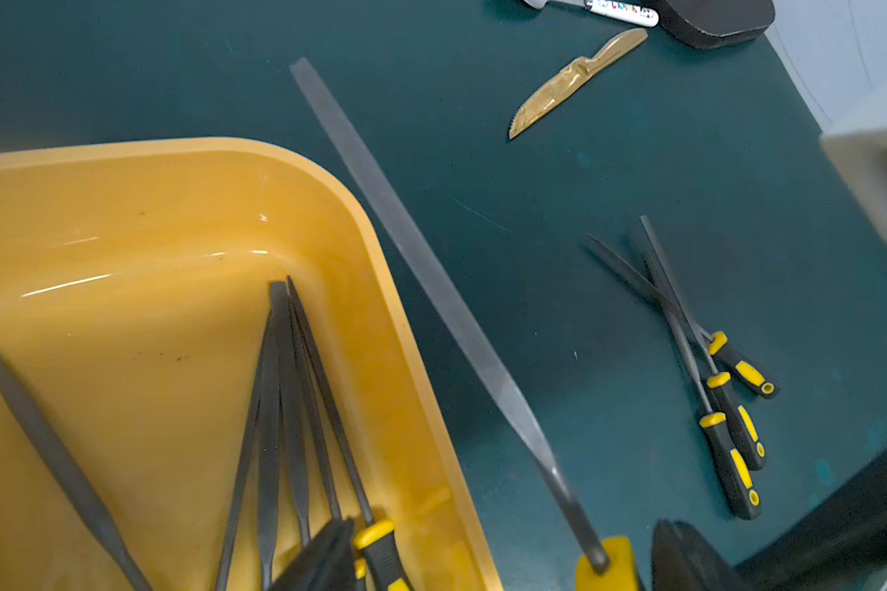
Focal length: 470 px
Getting the TCP in line with the yellow box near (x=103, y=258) takes 168 mm to the left and 10 mm up.
Projected onto the approach axis, the distance from the fingertips to the yellow box comes to 115 mm.
